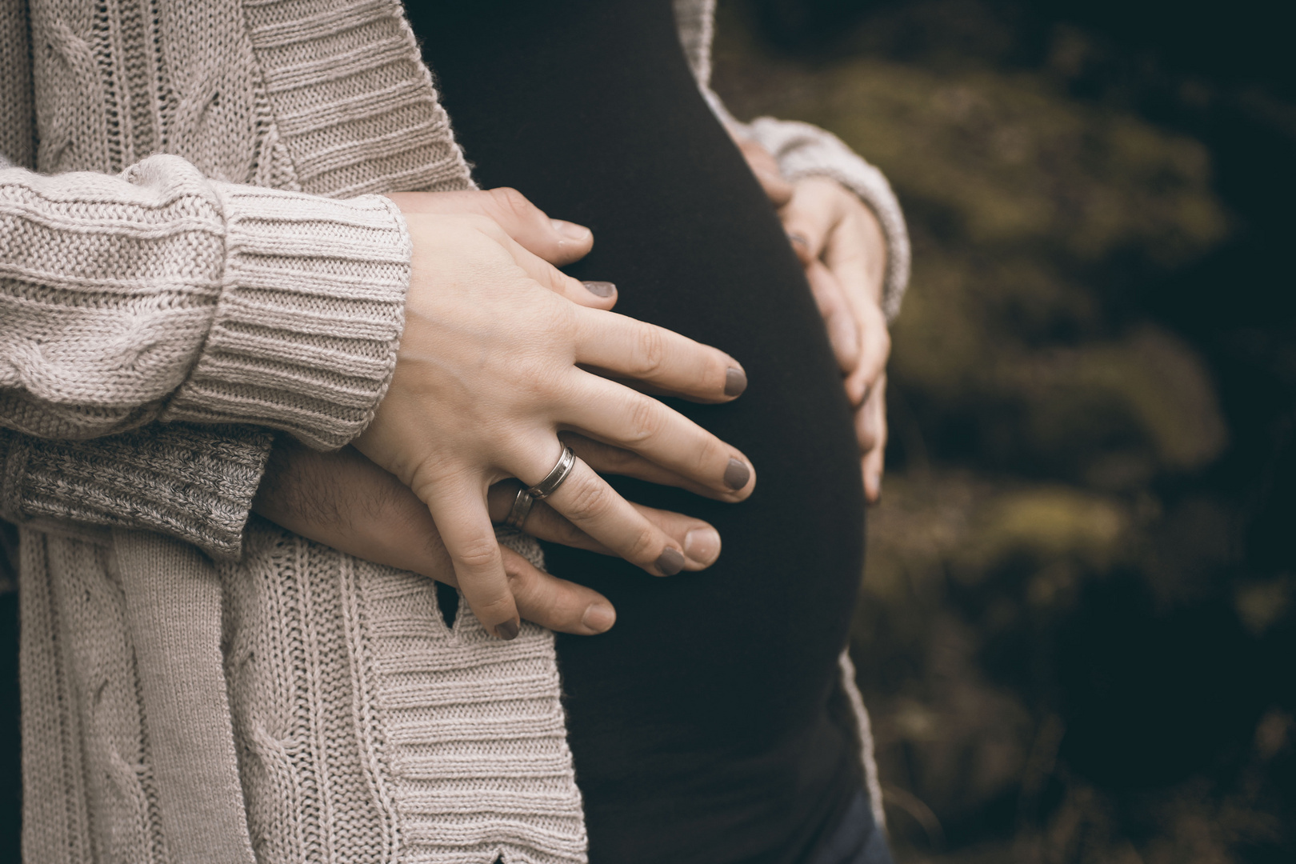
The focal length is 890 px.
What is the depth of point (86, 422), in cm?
35.9
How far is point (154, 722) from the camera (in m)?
0.41
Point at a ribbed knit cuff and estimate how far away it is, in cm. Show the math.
Position in the image: (302, 315)
Endpoints: (263, 424), (341, 201)
Span in the image = √((341 − 263)² + (424 − 201)²) = 236 px
Real span ≈ 10.0 cm
Distance = focal length × real span / span in the image = 890 × 10.0 / 236 = 37.7 cm
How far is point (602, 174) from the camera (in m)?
0.47
